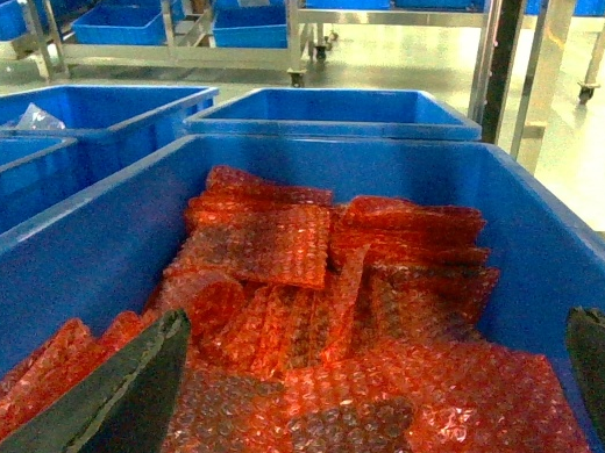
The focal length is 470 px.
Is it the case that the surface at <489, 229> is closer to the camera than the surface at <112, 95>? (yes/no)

yes

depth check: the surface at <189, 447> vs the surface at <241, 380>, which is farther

the surface at <241, 380>

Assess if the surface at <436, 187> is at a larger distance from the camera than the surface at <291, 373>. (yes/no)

yes

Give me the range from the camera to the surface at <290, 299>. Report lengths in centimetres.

36.8 centimeters

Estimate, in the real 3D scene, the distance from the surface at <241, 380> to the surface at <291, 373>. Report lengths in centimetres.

2.9 centimeters

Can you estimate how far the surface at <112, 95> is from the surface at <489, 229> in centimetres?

85.1 centimeters

